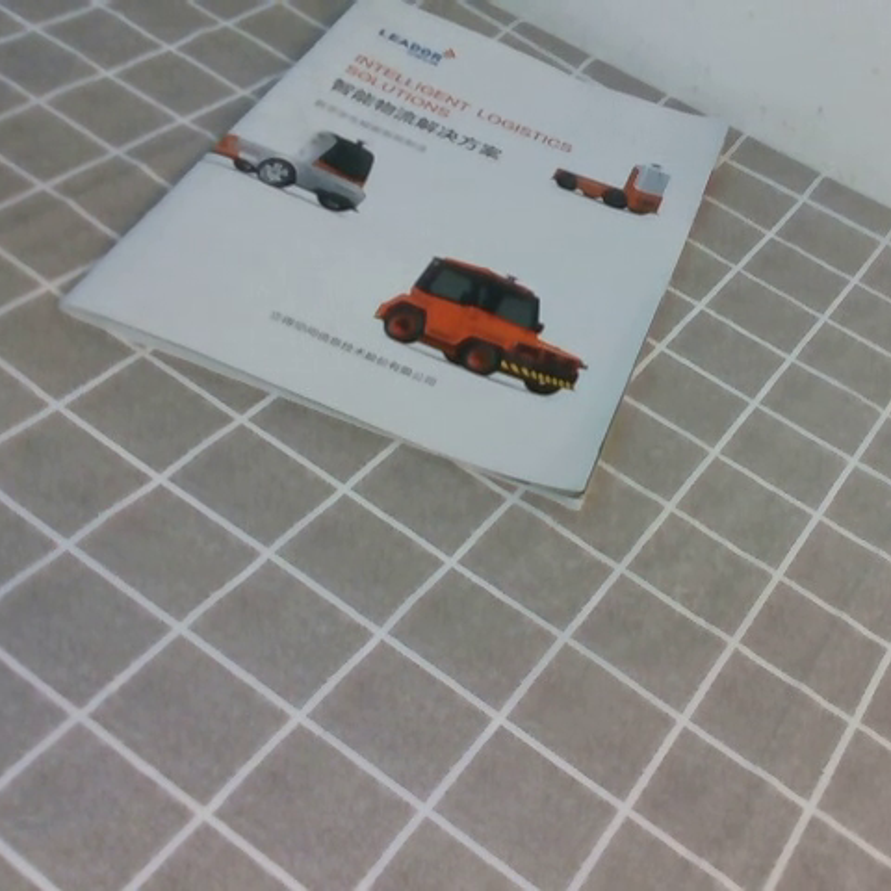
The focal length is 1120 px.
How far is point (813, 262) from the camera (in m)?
0.560
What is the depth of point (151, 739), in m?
0.330
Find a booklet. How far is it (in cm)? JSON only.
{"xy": [426, 245], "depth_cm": 49.9}
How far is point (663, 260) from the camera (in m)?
0.531
